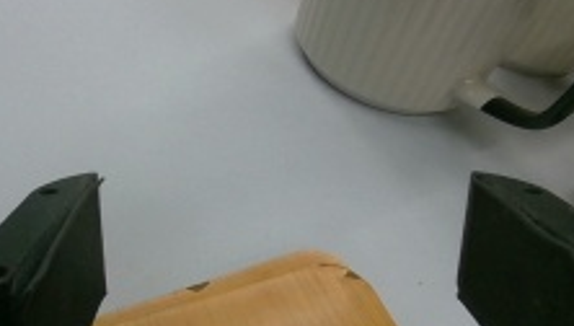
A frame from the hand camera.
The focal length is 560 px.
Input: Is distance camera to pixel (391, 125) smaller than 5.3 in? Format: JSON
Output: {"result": false}
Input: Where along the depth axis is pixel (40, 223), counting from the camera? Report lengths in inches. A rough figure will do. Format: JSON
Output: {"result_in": 3}
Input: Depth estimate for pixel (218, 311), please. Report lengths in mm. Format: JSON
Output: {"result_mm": 141}
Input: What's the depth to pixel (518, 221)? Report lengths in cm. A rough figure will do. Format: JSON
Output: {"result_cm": 9}
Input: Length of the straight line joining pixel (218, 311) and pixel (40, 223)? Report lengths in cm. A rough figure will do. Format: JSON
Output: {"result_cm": 7}
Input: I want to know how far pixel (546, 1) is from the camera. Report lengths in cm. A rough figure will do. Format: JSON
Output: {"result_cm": 24}
